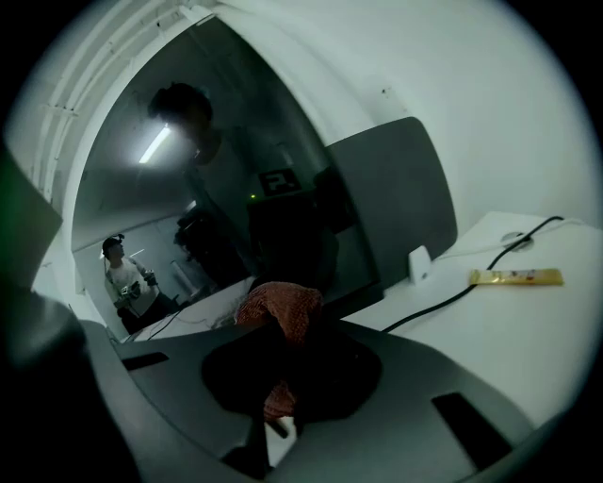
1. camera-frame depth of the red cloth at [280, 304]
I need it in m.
0.088m.
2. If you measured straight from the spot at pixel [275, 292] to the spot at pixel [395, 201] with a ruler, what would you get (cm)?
19.5cm.
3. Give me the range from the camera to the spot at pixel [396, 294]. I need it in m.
0.192m.
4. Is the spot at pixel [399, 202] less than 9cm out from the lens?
No.
